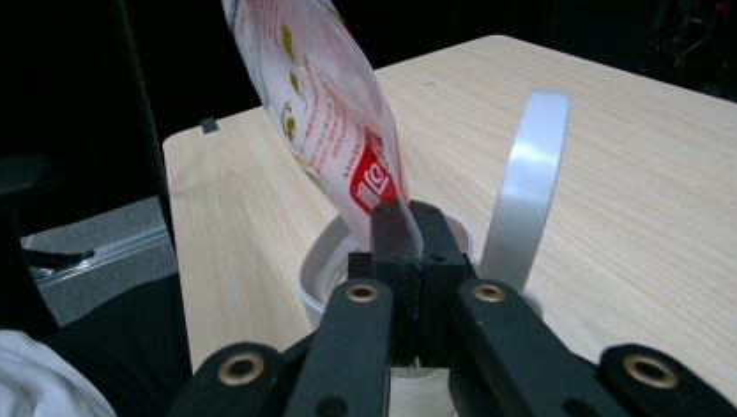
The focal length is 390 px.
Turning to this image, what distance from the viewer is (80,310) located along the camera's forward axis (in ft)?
3.703

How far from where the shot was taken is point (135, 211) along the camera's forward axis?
1.446m

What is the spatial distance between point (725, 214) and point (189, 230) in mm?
463

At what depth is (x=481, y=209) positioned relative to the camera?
1.126ft

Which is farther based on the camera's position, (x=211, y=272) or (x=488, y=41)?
(x=488, y=41)

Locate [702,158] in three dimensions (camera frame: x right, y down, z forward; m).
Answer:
(0.313, -0.047, 0.357)

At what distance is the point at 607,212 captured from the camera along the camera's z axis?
0.320 meters

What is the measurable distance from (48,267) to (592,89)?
5.108 ft

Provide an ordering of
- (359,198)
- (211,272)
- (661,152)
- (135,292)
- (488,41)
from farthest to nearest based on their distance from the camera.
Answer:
(488,41) → (135,292) → (661,152) → (211,272) → (359,198)

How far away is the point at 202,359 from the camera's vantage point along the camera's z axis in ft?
0.870

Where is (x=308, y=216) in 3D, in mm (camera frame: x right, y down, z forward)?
(-57, 8, 368)

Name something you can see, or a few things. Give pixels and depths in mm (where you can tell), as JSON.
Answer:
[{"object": "white round container", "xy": [317, 271]}, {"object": "pouch", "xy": [322, 94], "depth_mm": 122}]

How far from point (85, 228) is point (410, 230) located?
5.515ft

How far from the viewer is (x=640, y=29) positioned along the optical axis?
1.289 metres

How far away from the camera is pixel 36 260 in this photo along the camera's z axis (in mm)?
1216

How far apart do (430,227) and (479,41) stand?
672mm

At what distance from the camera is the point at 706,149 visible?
0.365 meters

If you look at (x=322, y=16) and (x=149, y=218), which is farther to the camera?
(x=149, y=218)
